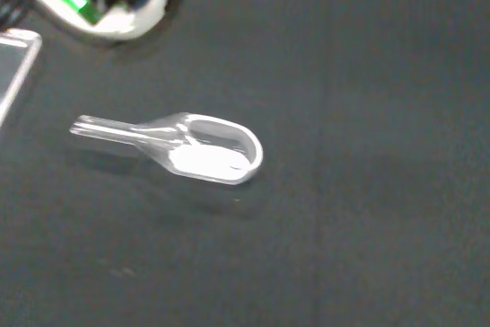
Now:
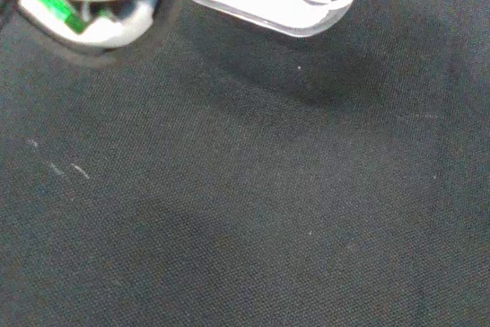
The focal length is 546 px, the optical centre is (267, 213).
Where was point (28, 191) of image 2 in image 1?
[104, 284]
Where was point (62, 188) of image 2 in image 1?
[122, 280]
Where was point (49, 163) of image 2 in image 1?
[113, 268]
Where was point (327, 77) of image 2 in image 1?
[254, 200]
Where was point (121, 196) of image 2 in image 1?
[153, 279]
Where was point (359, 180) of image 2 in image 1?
[279, 252]
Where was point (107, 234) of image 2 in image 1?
[149, 300]
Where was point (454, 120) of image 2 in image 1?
[326, 213]
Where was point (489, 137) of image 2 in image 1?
[346, 219]
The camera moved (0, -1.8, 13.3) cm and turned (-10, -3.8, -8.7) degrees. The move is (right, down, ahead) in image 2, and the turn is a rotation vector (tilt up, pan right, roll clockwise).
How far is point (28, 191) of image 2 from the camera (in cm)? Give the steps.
Match in image 1: (104, 284)
Lens distortion: small
Corrected for the turn = (104, 284) rotated by (10, 3.8, 8.7) degrees = (142, 166)
Parallax in x = 142 - 28 = 114 px
Pixels from centre = 142 - 267 = -125 px
Depth = (focal length * move right - pixels from centre * move ahead) / parallax = (546 * 0 - (-125) * 13.3) / 114 = (0 - (-1662.5)) / 114 = 1662.5 / 114 = 14.6 cm
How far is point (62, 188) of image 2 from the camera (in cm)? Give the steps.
Match in image 1: (122, 280)
Lens distortion: small
Corrected for the turn = (122, 280) rotated by (10, 3.8, 8.7) degrees = (159, 165)
Parallax in x = 159 - 62 = 97 px
Pixels from centre = 159 - 267 = -108 px
Depth = (focal length * move right - pixels from centre * move ahead) / parallax = (546 * 0 - (-108) * 13.3) / 97 = (0 - (-1436.4)) / 97 = 1436.4 / 97 = 14.8 cm
